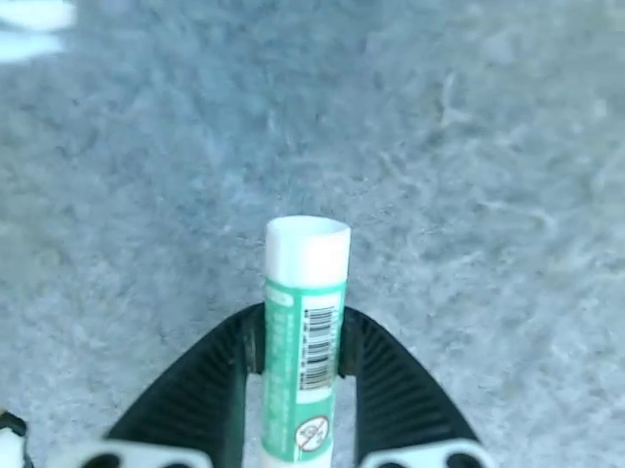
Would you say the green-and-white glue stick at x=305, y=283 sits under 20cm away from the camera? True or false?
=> true
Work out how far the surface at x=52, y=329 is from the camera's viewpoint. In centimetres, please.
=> 18.3cm
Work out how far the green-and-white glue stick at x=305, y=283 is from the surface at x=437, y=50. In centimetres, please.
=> 8.6cm
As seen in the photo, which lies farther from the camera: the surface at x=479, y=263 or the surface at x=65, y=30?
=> the surface at x=479, y=263
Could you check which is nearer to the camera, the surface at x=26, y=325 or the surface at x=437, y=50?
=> the surface at x=437, y=50
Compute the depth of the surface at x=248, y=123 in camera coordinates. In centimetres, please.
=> 14.9cm
